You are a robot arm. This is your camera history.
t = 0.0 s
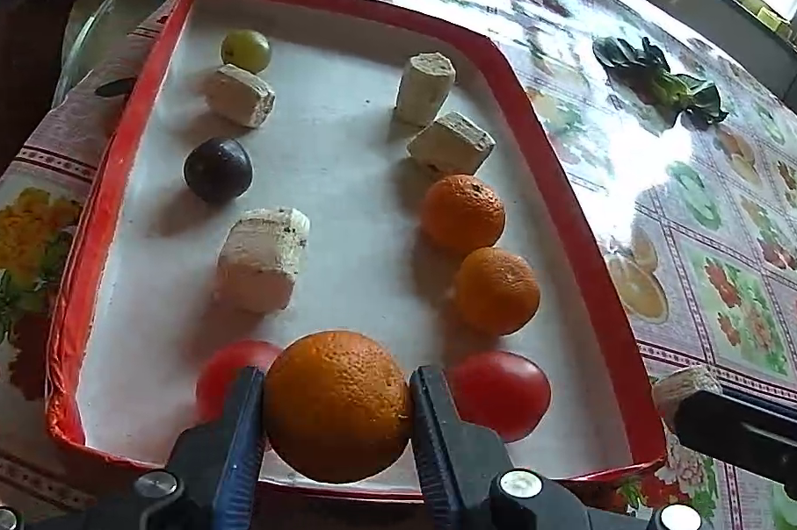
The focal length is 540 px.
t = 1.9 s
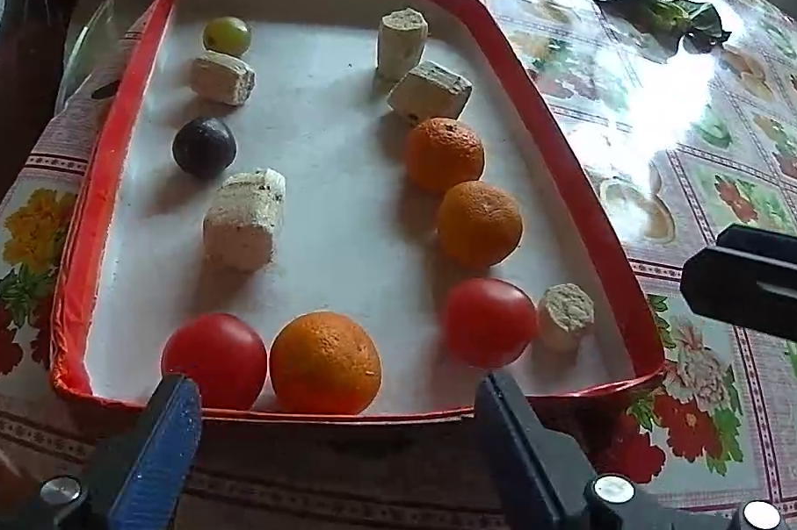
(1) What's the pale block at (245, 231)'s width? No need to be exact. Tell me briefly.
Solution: It's about 3 cm across.
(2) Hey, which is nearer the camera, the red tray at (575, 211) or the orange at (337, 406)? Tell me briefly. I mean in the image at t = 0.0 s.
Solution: The orange is nearer the lens.
